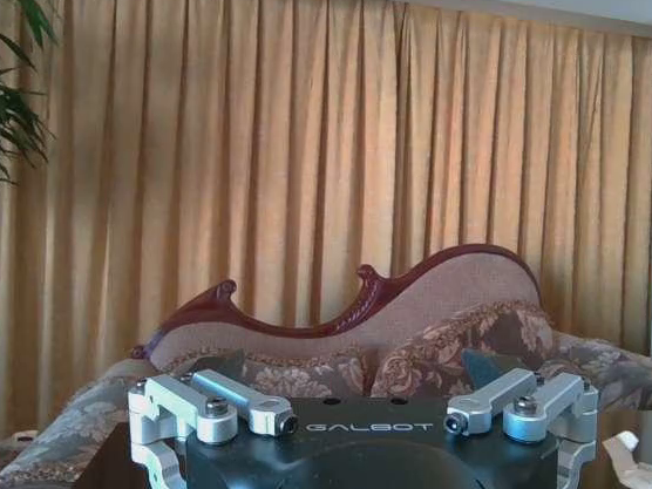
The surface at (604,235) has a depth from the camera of 2709 millimeters.
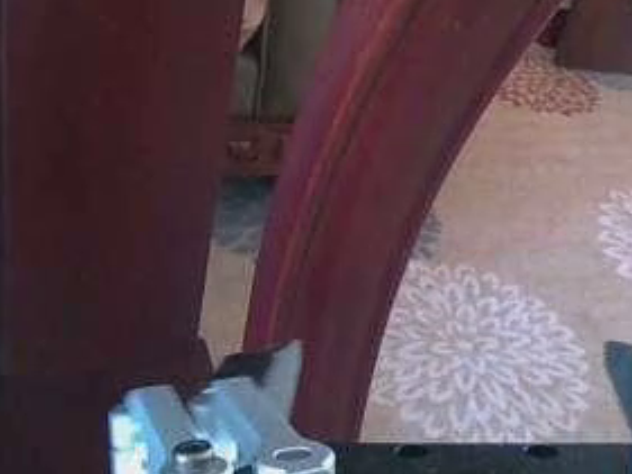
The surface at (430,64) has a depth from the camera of 327 millimeters.
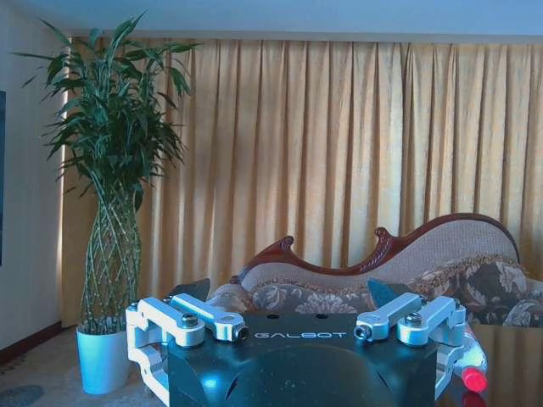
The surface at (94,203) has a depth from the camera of 2613 millimeters.
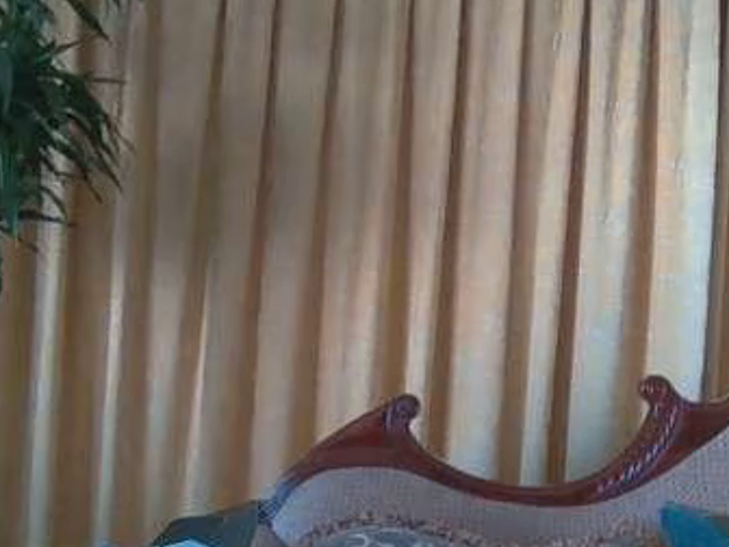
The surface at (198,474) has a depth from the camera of 2464 millimeters.
